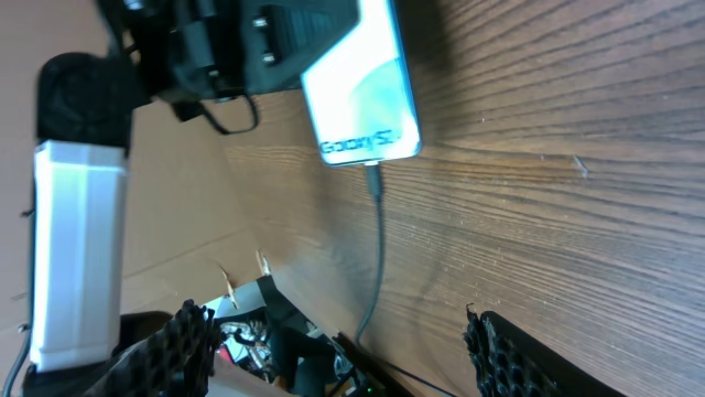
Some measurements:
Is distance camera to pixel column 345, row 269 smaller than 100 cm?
Yep.

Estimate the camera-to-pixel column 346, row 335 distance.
The depth of pixel column 346, row 335 is 64.9 cm.

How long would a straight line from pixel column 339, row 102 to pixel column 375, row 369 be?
The direct distance between pixel column 339, row 102 and pixel column 375, row 369 works out to 48.7 cm.

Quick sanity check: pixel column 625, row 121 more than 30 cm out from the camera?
Nope.

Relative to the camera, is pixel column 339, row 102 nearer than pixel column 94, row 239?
Yep.

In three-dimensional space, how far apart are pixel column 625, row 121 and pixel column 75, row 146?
The distance separating pixel column 625, row 121 and pixel column 75, row 146 is roughly 33.4 cm.

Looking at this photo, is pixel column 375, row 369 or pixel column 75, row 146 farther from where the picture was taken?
Between pixel column 375, row 369 and pixel column 75, row 146, the object deeper in the scene is pixel column 375, row 369.

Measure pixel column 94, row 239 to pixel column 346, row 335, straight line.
The vector from pixel column 94, row 239 to pixel column 346, row 335 has a length of 47.6 cm.

